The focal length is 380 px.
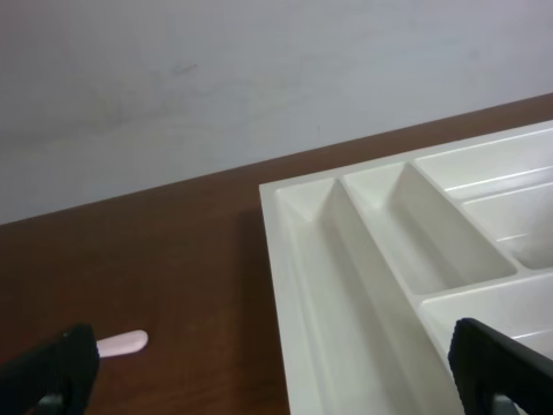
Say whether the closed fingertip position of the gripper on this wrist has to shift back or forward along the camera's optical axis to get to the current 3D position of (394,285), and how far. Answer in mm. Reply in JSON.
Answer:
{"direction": "forward", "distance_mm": 178}

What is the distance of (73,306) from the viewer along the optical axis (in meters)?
0.397

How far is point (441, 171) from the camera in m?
0.432

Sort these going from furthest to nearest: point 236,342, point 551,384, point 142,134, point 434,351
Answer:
point 142,134 → point 236,342 → point 434,351 → point 551,384

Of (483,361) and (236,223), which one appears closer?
(483,361)

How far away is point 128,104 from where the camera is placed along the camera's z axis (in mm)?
565

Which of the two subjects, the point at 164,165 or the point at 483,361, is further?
the point at 164,165

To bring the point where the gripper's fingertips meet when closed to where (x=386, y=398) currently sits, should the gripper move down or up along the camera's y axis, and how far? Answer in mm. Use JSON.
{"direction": "down", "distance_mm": 93}

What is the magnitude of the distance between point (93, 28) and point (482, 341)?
595mm

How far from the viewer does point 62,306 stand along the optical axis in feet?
1.315

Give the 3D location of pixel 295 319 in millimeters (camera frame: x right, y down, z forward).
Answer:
(13, 78, 259)

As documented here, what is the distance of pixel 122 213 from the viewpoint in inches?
22.19

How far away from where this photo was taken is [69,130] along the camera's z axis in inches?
22.51

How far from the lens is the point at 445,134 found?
576mm

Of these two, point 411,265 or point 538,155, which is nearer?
point 411,265

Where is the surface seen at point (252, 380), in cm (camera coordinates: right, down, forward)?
(-1.8, 13.0, 28.0)

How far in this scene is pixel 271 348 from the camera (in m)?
0.302

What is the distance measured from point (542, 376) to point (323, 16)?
57.1 centimetres

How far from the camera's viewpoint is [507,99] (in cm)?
63.8

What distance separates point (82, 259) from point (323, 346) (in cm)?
33.9

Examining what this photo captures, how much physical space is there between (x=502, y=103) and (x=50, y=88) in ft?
2.389

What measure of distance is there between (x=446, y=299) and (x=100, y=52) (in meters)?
0.539

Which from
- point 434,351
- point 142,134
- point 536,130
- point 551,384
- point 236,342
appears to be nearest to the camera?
point 551,384

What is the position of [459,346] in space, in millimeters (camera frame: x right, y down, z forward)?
(45, 34, 92)

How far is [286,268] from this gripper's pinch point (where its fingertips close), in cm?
21.4

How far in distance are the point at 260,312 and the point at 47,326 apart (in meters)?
0.224

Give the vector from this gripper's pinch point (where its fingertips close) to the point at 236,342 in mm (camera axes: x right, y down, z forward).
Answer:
(-33, 80, 219)
